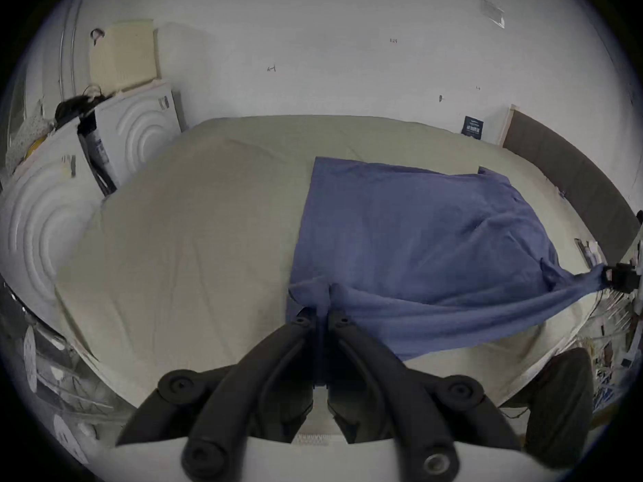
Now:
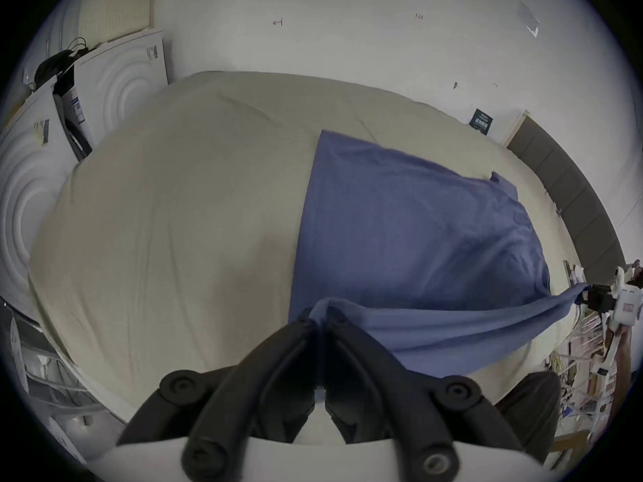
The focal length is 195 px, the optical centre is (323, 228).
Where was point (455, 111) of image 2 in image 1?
[445, 124]
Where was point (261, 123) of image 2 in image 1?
[265, 158]
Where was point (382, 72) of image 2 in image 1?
[369, 99]
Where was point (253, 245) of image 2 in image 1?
[261, 249]
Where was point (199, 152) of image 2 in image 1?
[214, 185]
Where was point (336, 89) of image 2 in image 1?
[329, 122]
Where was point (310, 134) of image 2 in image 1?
[306, 161]
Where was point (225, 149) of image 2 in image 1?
[236, 181]
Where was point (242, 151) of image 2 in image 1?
[250, 182]
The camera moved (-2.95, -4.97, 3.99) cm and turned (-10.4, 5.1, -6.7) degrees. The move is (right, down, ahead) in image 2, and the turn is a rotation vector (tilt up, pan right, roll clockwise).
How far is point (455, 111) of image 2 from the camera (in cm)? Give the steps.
In image 1: (445, 124)
Lens distortion: too large to triangulate
Estimated depth ~ 84.8 cm
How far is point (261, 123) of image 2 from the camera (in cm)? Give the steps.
In image 1: (265, 158)
Lens distortion: too large to triangulate
Estimated depth ~ 36.8 cm
